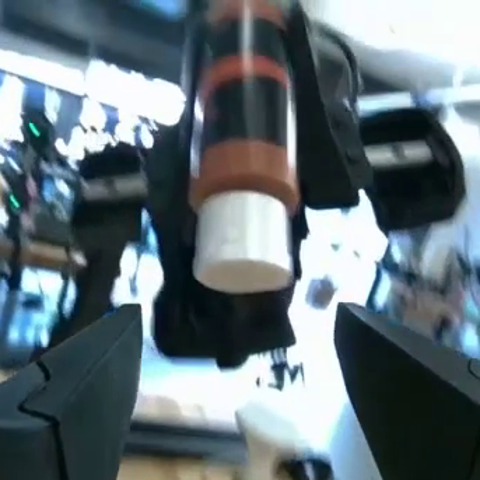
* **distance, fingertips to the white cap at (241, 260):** 1.9 centimetres
